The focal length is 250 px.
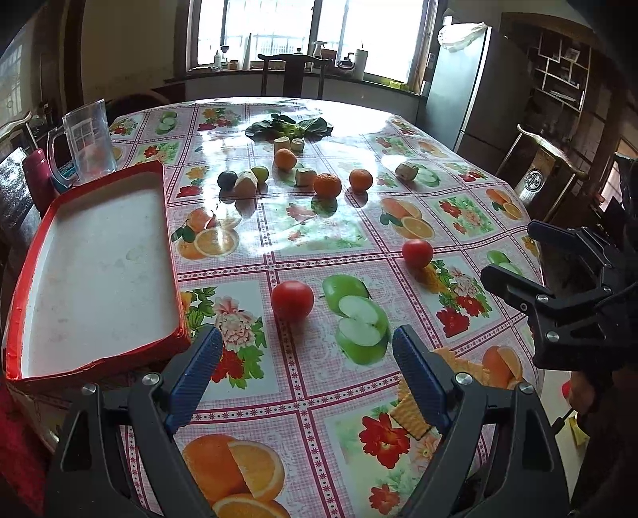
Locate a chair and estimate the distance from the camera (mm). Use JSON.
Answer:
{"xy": [295, 76], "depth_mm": 1217}

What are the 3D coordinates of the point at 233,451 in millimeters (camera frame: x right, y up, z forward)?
(-45, -119, 115)

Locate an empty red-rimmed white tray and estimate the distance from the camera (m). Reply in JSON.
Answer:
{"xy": [109, 259], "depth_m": 0.199}

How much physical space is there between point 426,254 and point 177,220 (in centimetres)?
27.6

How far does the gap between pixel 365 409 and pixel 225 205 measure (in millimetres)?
260

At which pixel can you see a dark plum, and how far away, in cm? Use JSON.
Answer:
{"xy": [227, 180], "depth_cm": 29.3}

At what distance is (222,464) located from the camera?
0.107 meters

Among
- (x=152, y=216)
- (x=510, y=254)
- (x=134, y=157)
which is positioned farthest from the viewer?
(x=134, y=157)

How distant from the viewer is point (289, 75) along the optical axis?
1.206 metres

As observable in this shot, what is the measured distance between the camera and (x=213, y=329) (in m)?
0.106

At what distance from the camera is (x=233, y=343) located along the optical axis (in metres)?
0.167

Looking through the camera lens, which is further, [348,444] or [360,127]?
[360,127]

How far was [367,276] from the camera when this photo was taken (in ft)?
0.751

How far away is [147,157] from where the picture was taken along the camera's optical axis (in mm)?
366

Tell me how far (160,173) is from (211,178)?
0.260ft

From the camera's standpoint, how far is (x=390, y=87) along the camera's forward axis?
139.9 cm

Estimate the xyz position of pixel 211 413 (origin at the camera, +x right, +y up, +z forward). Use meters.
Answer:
(-0.062, -0.100, 0.130)

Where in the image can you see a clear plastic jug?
[86, 140]

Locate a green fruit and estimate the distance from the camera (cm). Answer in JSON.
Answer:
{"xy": [260, 173], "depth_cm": 31.3}

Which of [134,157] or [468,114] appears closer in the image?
[134,157]

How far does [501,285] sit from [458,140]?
1597mm

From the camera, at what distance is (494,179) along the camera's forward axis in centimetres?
39.7

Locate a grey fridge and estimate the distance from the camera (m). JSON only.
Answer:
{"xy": [475, 84], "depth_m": 0.926}
